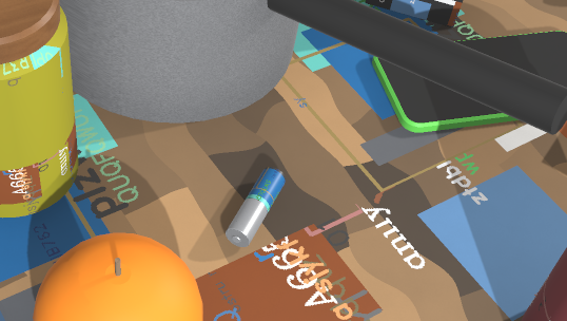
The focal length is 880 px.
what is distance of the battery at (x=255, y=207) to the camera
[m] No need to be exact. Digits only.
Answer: 0.48
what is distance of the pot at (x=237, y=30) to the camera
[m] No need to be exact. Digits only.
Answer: 0.48
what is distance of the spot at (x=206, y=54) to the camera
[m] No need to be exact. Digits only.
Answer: 0.49
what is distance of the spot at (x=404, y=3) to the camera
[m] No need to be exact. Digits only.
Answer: 0.62
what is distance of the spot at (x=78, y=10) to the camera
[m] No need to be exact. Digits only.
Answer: 0.48
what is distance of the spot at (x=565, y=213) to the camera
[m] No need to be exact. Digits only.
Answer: 0.52
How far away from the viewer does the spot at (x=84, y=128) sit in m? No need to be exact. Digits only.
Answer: 0.52
